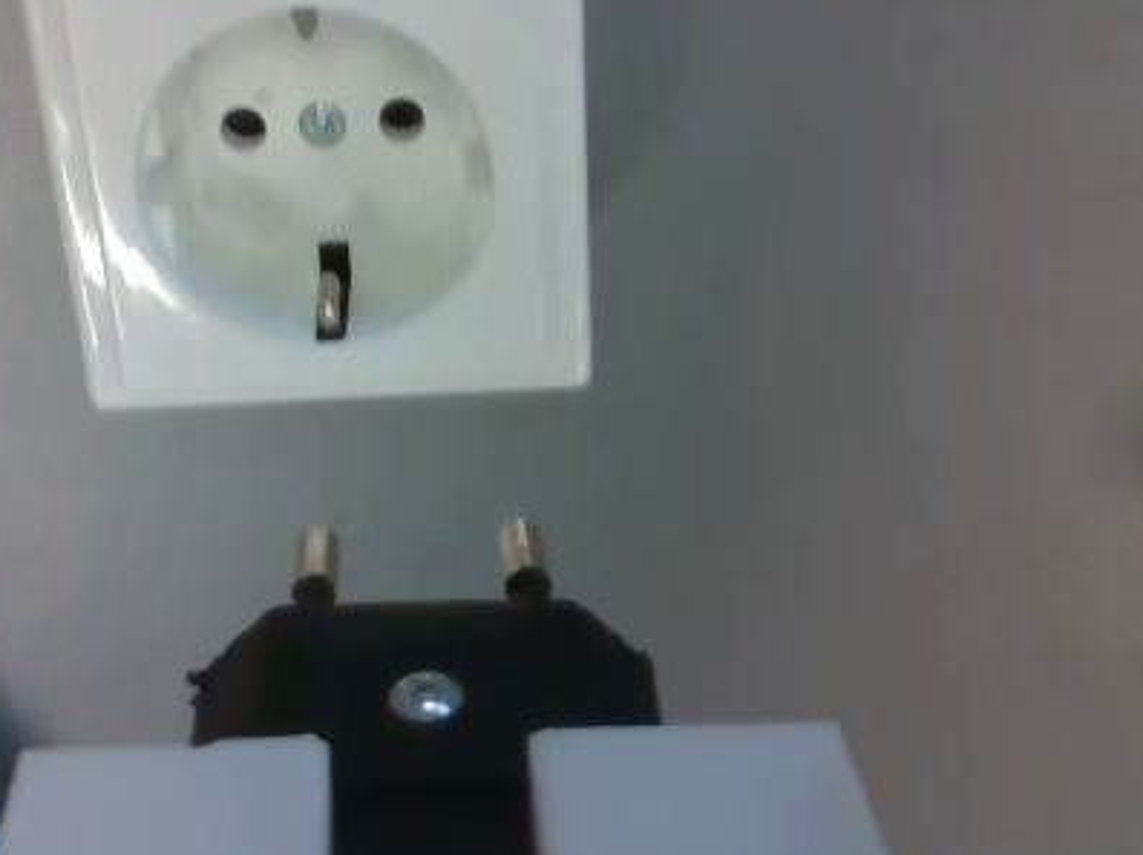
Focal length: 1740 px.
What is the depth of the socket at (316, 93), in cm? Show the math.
Physical span ≈ 5.9 cm
Endpoints: (43, 107), (584, 81)
Span in the image = √((584 − 43)² + (107 − 81)²) = 542 px
Depth = focal length × physical span / span in the image = 1740 × 5.9 / 542 = 18.9 cm
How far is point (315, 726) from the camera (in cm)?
11.4
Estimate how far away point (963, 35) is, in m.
0.235
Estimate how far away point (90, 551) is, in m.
0.277
